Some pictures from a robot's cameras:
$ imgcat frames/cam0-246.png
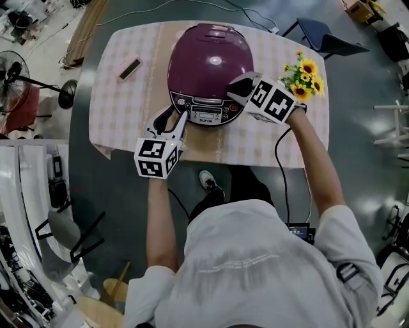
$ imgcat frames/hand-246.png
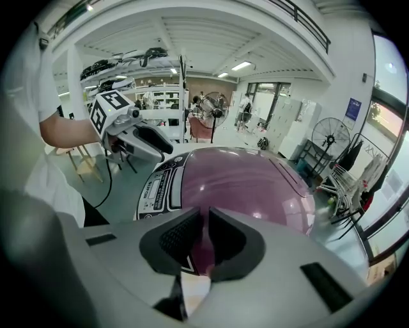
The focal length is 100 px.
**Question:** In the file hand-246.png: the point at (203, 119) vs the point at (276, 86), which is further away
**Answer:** The point at (276, 86)

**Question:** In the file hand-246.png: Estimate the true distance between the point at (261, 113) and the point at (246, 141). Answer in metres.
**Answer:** About 1.94 metres

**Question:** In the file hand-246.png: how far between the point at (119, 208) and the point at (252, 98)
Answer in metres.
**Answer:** About 6.51 metres

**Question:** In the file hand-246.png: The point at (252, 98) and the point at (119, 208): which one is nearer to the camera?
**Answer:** The point at (119, 208)

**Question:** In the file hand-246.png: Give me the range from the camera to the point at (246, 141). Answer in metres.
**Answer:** About 3.51 metres

